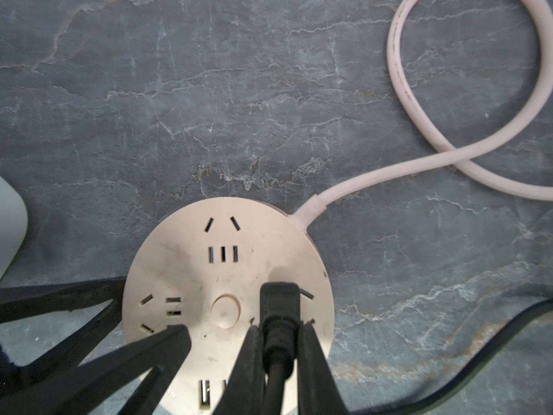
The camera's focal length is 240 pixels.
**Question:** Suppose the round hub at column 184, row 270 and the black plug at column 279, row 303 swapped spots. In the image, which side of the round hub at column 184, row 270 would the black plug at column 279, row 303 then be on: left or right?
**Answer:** Left

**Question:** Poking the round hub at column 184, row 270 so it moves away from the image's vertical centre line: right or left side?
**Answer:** Right

